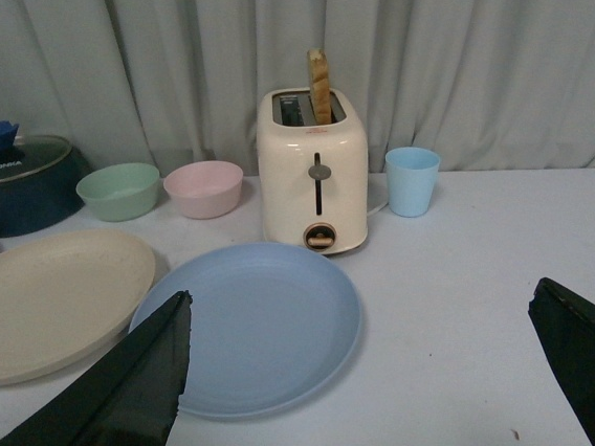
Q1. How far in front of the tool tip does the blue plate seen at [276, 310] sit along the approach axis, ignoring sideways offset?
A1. ~0.257 m.

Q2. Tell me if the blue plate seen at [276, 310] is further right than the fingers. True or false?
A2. False.

